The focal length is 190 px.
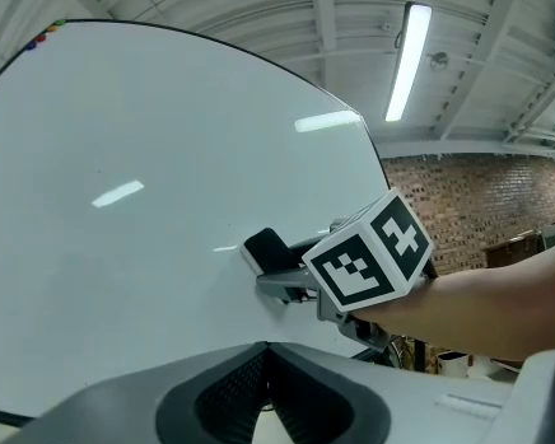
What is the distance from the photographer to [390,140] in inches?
110.59

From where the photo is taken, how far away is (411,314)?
0.475 feet

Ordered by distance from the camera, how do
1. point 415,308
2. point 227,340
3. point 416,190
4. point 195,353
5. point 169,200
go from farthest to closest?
point 416,190 → point 169,200 → point 227,340 → point 195,353 → point 415,308

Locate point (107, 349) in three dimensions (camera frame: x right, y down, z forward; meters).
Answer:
(-0.194, 0.138, 0.142)

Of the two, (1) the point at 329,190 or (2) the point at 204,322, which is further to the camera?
(1) the point at 329,190

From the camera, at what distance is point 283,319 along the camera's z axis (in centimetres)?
27.6

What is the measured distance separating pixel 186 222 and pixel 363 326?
26.6cm

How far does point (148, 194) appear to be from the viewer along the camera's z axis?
0.238 meters

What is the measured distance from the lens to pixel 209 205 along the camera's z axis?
283 mm

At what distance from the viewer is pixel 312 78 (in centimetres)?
215.2

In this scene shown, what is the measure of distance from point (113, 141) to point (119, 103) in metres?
0.095

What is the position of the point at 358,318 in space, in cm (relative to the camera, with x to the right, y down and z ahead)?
(8.7, 9.9, 17.8)

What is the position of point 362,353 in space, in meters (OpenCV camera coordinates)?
(0.188, 0.277, 0.338)

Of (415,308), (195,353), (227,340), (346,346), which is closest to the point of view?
(415,308)

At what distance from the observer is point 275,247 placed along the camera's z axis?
27.6cm

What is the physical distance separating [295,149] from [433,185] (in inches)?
114.62

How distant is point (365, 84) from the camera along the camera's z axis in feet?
7.120

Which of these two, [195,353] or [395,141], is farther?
[395,141]

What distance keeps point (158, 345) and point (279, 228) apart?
257 millimetres

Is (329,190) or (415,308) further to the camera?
(329,190)

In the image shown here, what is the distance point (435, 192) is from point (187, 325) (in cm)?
318.9

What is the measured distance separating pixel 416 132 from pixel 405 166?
0.871 m

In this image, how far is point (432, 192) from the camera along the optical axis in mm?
2316
